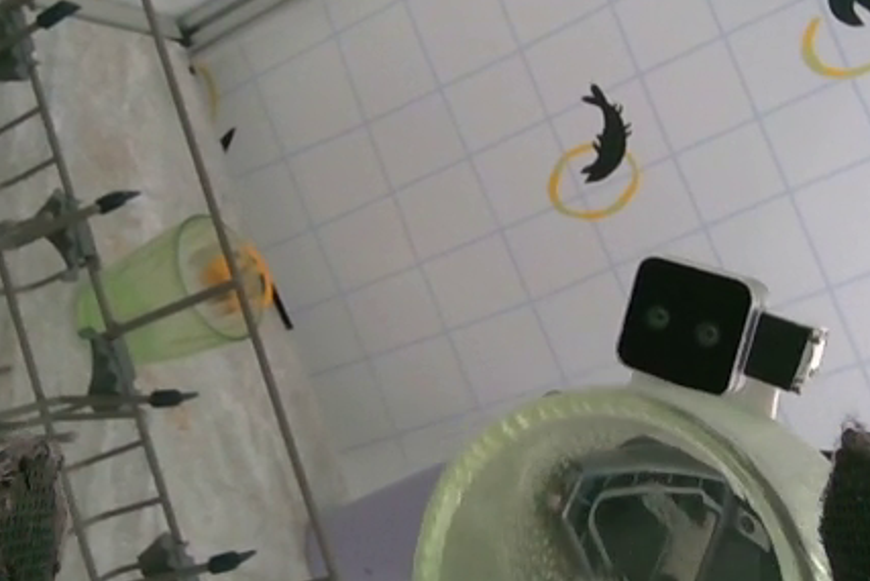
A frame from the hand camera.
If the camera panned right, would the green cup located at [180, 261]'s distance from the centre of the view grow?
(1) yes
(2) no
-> (1) yes
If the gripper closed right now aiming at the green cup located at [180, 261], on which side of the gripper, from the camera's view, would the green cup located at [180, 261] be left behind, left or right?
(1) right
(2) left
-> (2) left
